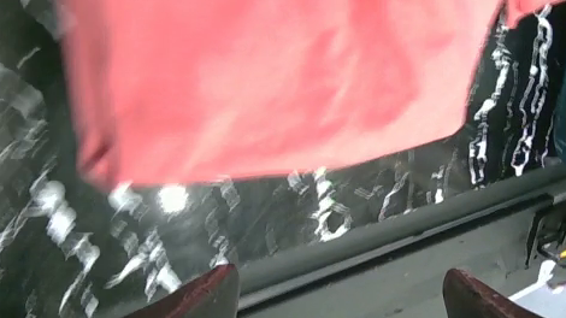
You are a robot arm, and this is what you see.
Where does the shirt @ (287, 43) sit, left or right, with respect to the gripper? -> Horizontally, the shirt @ (287, 43) is offset from the gripper to the left.
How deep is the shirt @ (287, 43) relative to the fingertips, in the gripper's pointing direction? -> The approach depth from the fingertips to the shirt @ (287, 43) is about 15.6 cm.
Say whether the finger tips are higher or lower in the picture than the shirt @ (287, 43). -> The finger tips are lower in the picture.
